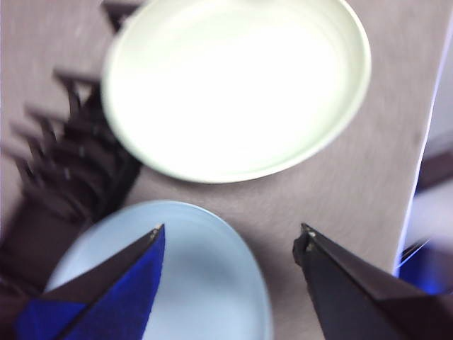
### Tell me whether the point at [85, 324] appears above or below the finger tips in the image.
Below.

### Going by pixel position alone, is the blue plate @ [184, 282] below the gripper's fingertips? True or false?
True.

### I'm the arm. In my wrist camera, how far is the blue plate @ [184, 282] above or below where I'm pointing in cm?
Down 12.7 centimetres.

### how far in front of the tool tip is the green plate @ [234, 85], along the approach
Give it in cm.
21.4 centimetres.

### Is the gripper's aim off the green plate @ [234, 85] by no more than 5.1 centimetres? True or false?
True.

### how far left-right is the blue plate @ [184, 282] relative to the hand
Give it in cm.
Left 4.4 centimetres.

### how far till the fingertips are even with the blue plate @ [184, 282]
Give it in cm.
13.4 centimetres.

